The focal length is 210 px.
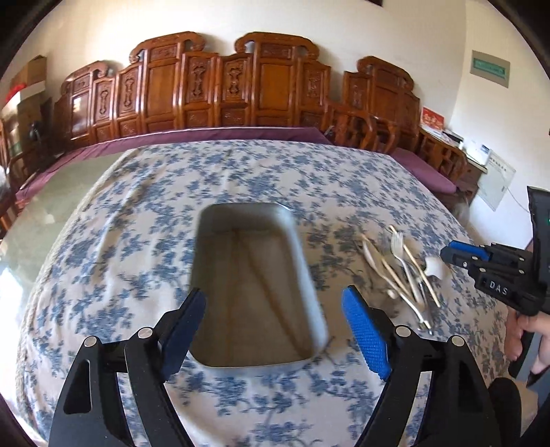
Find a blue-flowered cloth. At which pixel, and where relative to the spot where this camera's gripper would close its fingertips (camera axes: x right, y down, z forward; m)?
(144,220), offset (-0.228, -0.059, 0.191)

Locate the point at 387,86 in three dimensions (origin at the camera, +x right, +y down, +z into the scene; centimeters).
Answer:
(81.4, -106.5, 109.2)

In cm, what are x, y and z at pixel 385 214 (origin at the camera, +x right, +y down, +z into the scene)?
(23.9, -4.1, 40.9)

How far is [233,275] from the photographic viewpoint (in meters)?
0.265

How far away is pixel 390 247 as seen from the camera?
0.336 metres

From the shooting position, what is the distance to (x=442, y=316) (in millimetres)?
233

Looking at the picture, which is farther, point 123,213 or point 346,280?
point 123,213

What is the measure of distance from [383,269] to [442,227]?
0.286 m

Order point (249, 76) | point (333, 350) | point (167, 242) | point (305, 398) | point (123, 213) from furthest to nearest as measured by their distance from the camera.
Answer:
point (249, 76) > point (123, 213) > point (167, 242) > point (333, 350) > point (305, 398)

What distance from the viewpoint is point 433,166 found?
1.142 m

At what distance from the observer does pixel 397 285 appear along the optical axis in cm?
27.6

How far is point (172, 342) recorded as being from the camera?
69 mm

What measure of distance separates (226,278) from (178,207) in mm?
181

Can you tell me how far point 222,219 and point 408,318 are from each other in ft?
0.986

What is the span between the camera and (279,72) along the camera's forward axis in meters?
1.013

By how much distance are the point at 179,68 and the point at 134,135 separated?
0.516m

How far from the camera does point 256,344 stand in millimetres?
203

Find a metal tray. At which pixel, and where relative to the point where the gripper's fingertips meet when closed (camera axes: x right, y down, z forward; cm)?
(309, 282), offset (3.5, 1.3, 7.6)
